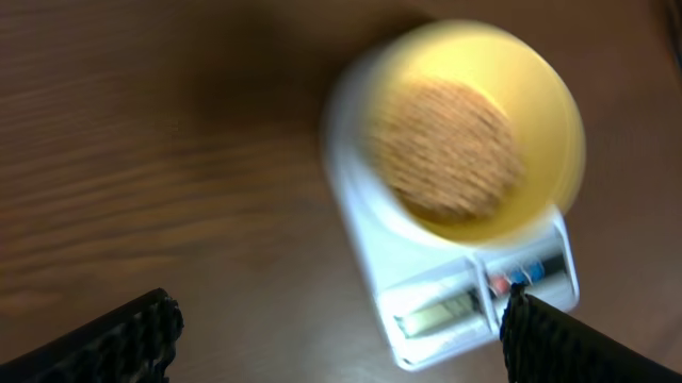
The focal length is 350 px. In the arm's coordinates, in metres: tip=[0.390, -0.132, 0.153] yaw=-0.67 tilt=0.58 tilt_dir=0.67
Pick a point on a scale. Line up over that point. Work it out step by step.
Scale: at (439, 281)
Going straight down, the gripper lands at: (309, 260)
Offset right in the picture ≈ 0.089 m
Offset up in the picture ≈ -0.012 m
Picture right, in the arm's axes = (cos(yaw), sin(yaw)) = (cos(-0.67), sin(-0.67)) = (0.784, -0.621)
Picture up, in the arm's axes = (-sin(yaw), cos(yaw)) = (0.621, 0.784)
Move = offset right × picture right + offset up × picture up = 0.089 × (0.784, -0.621) + (-0.012) × (0.621, 0.784) = (0.062, -0.065) m
Target = tip + move = (0.390, -0.132) + (0.062, -0.065) = (0.452, -0.197) m
Length of the move = √(0.062² + (-0.065)²) = 0.090 m
Lined up before the move (within 0.02 m)? 0.090 ≥ 0.02, so no
